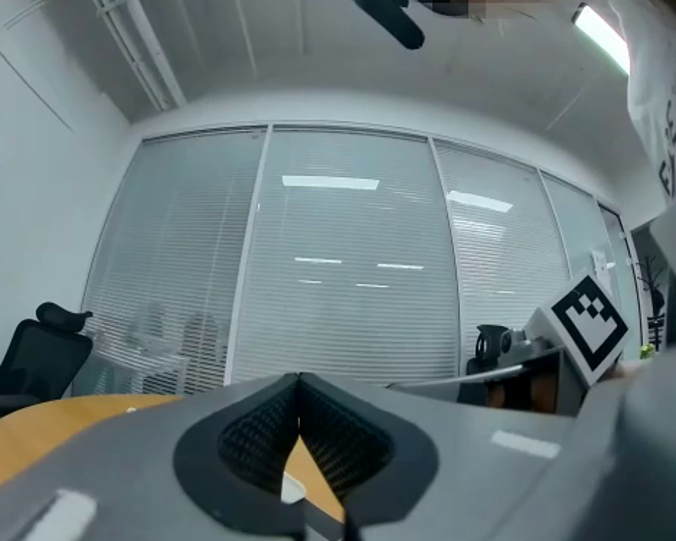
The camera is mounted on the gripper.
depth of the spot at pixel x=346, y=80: 1.55m
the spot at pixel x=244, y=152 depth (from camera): 1.22m
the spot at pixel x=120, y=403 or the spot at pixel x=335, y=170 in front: the spot at pixel x=120, y=403
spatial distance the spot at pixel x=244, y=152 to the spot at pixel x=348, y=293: 1.11m
